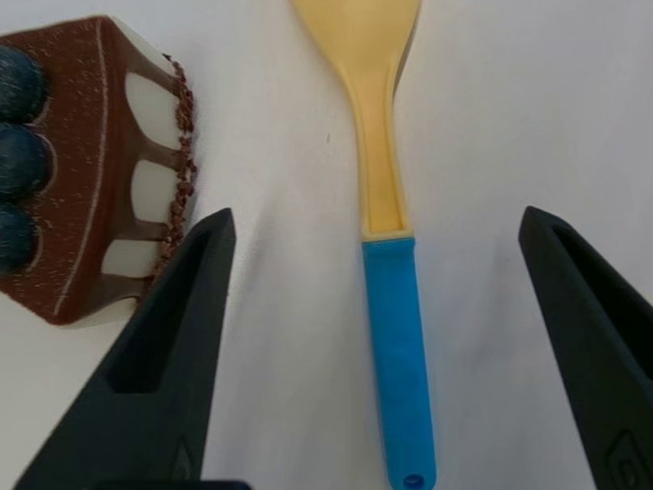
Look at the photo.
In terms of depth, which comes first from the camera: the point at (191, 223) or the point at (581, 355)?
The point at (581, 355), I think.
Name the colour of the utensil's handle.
Blue
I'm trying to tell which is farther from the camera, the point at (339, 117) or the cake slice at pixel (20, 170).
The point at (339, 117), it's more distant.
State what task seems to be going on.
Picking up or placing a toy utensil
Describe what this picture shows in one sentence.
A toy utensil with a yellow top and a blue handle lies on a white surface between two dark gripper fingers, with a toy chocolate cake slice topped with blue berries at the left.
